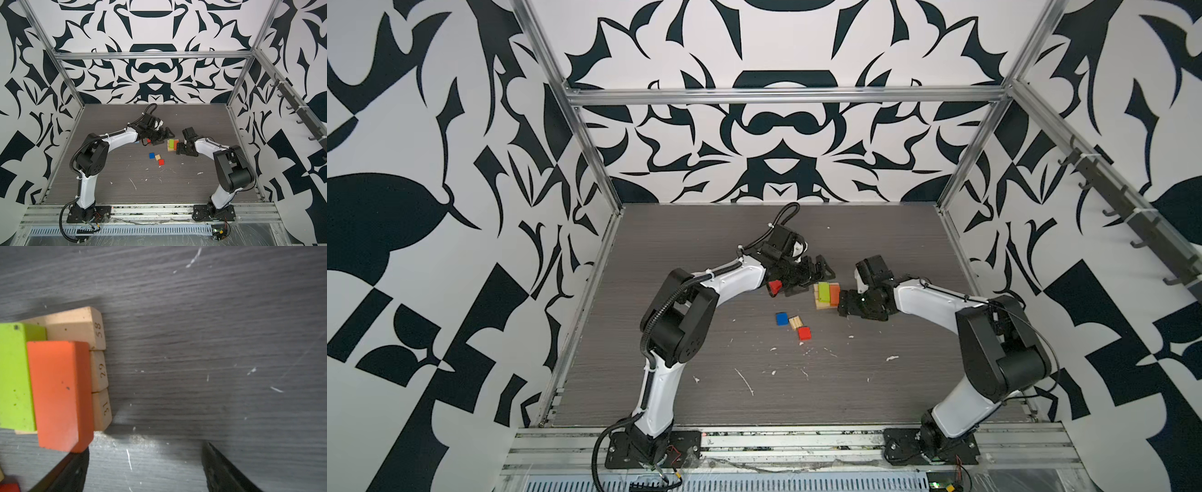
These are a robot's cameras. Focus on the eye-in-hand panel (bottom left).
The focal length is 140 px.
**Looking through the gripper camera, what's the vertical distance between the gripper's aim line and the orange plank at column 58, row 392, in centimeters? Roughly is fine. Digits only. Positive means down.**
-4

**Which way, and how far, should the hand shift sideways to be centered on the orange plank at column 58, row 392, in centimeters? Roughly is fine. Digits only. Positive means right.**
-5

